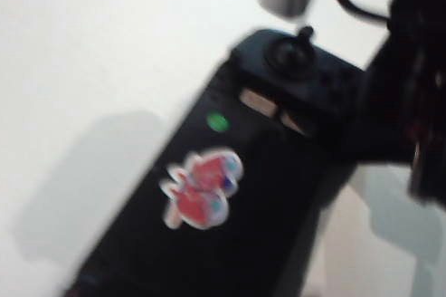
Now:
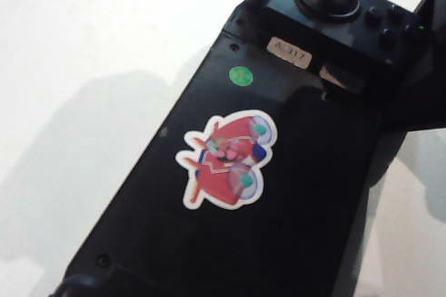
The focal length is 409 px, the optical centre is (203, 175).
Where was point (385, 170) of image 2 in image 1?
[337, 195]
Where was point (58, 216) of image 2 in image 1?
[73, 224]
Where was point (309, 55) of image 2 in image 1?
[274, 105]
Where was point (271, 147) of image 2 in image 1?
[237, 180]
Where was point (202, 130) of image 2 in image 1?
[184, 167]
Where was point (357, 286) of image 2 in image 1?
[305, 285]
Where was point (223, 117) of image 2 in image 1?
[201, 156]
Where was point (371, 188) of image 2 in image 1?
[322, 210]
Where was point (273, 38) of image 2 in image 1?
[246, 91]
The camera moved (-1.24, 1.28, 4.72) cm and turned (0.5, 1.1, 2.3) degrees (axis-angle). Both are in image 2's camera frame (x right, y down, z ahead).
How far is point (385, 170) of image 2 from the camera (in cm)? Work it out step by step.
Same point in image 1: (337, 195)
Lens distortion: small
Corrected for the turn = (337, 195) rotated by (-0.5, -1.1, -2.3) degrees = (329, 193)
Parallax in x = 329 - 385 = -56 px
Pixels from centre = 329 - 203 = 126 px
Depth = (focal length × move right - pixels from centre × move ahead) / parallax = (409 × (-1.24) - 126 × 4.72) / (-56) = (-507.16 - 594.72) / (-56) = -1101.88 / (-56) = 19.7 cm
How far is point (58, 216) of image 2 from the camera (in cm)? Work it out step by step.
Same point in image 1: (73, 224)
Lens distortion: small
Corrected for the turn = (73, 224) rotated by (-0.5, -1.1, -2.3) degrees = (66, 233)
Parallax in y = 233 - 216 = 17 px
Pixels from centre = 233 - 175 = 58 px
Depth = (focal length × move down - pixels from centre × move ahead) / parallax = (409 × 1.28 - 58 × 4.72) / 17 = (523.52 - 273.76) / 17 = 249.76 / 17 = 14.7 cm
